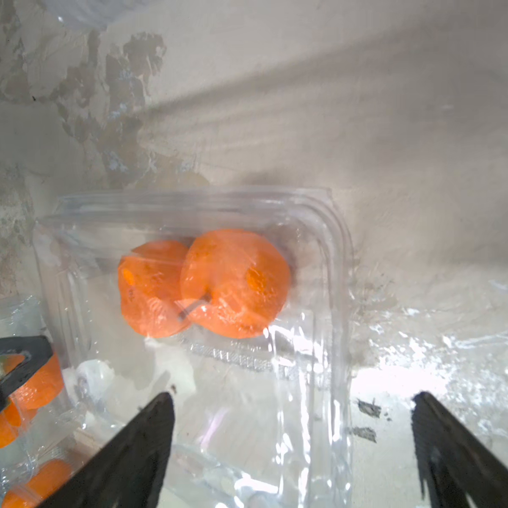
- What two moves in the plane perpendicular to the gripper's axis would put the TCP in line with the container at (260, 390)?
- Aligning the claw with the container at (260, 390) in the end effector's frame takes 2.5 cm to the left and 8.3 cm down.
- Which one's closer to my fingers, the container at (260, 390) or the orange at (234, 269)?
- Of the orange at (234, 269) and the container at (260, 390), the fingertips are closer to the orange.
